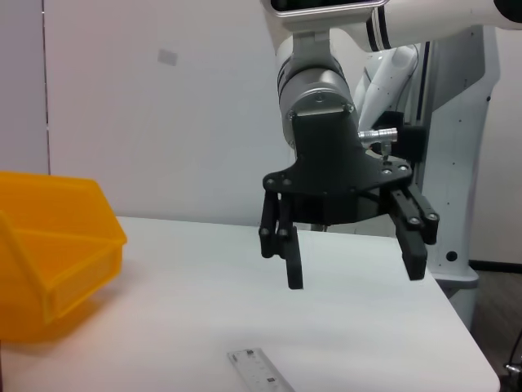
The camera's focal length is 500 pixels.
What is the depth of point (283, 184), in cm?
32.2
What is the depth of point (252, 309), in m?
0.514
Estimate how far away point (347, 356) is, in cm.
43.4
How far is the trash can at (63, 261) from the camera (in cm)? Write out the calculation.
Actual size ≈ 15.5 cm
Edge pixels: (63, 177), (63, 329)
Apparent size = 329 - 177 = 152 px
Distance = focal length × actual size / apparent size = 500 × 15.5 / 152 = 51.0 cm
